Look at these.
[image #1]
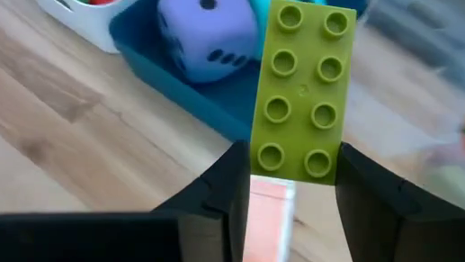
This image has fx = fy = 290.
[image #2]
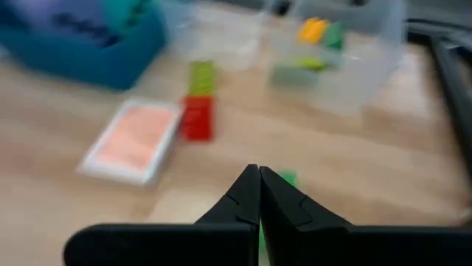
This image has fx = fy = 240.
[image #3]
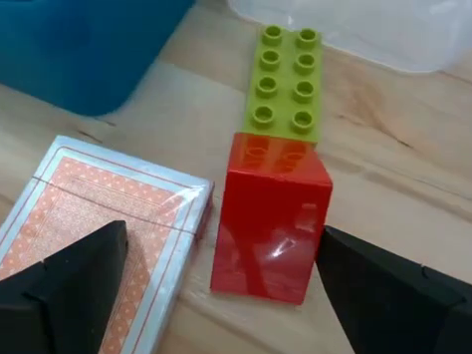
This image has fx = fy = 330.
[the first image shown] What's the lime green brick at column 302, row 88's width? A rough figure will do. 3 cm
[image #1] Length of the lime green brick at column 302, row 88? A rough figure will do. 6 cm
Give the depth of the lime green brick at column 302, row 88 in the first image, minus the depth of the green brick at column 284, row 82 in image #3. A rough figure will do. -5 cm
